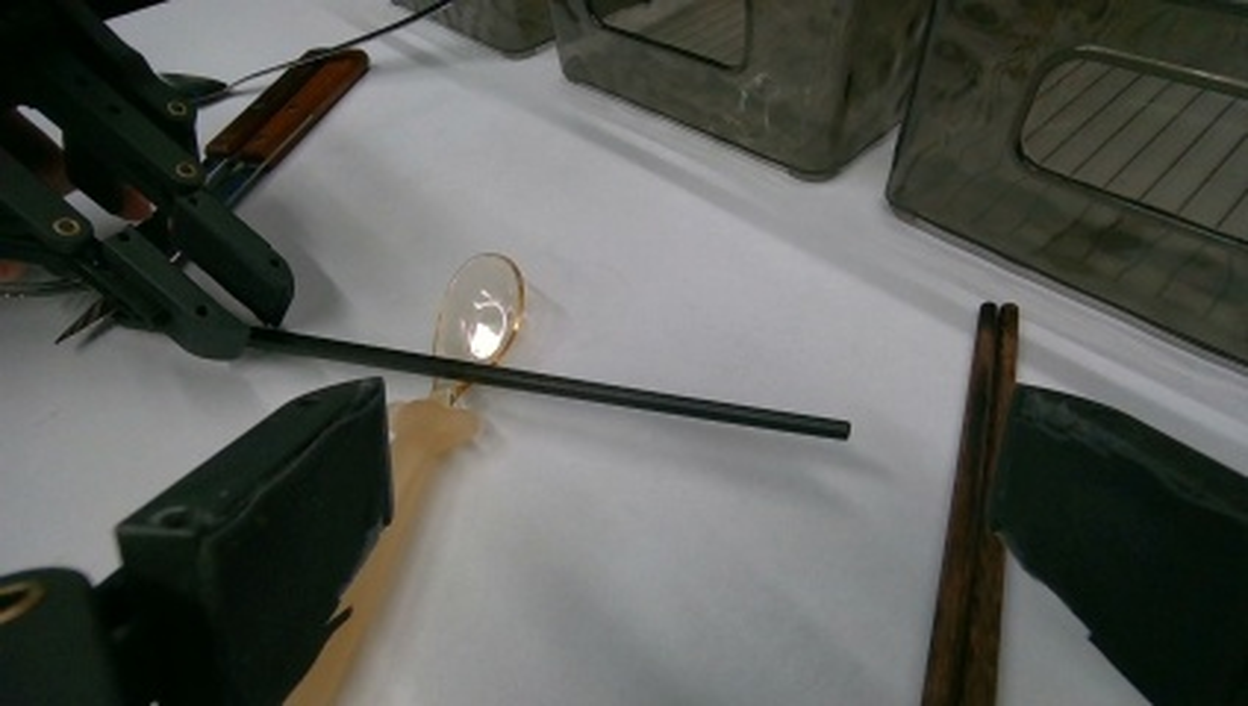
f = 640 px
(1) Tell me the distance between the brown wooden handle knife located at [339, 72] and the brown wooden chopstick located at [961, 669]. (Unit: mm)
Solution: Somewhere around 350 millimeters.
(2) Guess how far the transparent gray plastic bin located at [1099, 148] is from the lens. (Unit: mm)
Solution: The transparent gray plastic bin located at [1099, 148] sits about 209 millimeters away.
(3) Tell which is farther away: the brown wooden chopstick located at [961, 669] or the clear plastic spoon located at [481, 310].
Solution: The clear plastic spoon is further.
